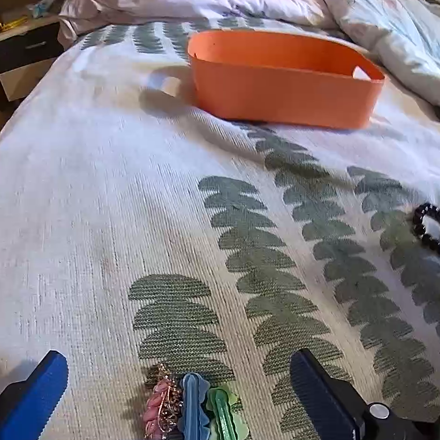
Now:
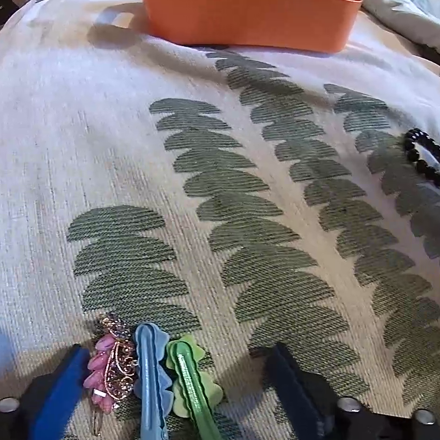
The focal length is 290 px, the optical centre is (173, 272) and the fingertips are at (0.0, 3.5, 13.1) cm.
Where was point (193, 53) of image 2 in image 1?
[236, 132]
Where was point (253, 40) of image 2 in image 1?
[286, 118]
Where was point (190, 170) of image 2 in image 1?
[231, 247]
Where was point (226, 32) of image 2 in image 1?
[263, 110]
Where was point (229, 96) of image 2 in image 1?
[266, 177]
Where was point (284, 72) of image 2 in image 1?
[314, 155]
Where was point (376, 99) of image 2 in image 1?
[391, 179]
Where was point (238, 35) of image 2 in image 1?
[274, 113]
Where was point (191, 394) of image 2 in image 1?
[224, 430]
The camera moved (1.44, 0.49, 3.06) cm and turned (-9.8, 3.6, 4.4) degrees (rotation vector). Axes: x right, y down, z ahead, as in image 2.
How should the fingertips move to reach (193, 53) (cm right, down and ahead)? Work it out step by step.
Match in image 1: (236, 132)
Lens distortion: too large to triangulate
Depth by eye ≈ 17.1 cm
Right of the camera ≈ 1.5 cm
Down from the camera ≈ -16.3 cm
Offset = (right, down, depth) − fingertips = (1.5, -16.3, 17.1) − (0.0, 3.5, 13.1) = (1.5, -19.8, 4.0) cm
Between the fingers? no
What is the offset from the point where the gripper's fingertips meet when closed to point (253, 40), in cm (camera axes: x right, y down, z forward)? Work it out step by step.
Match in image 1: (286, 118)
Lens distortion: too large to triangulate
Depth by eye ≈ 18.0 cm
Right of the camera ≈ 6.7 cm
Down from the camera ≈ -19.7 cm
Offset = (right, down, depth) − fingertips = (6.7, -19.7, 18.0) − (0.0, 3.5, 13.1) = (6.7, -23.2, 4.9) cm
Between the fingers? no
